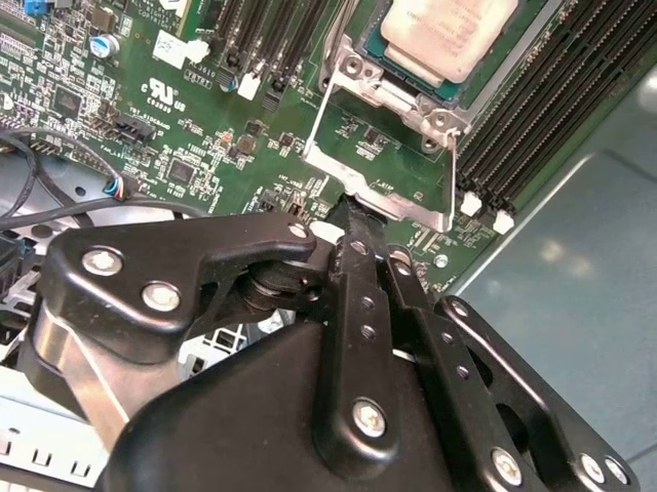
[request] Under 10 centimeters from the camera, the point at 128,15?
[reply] No.
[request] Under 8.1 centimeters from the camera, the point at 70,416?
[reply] No.
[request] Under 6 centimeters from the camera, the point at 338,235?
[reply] No.
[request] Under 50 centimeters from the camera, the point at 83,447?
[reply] Yes.
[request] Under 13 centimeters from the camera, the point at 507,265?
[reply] No.
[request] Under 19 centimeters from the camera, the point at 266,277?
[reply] Yes.
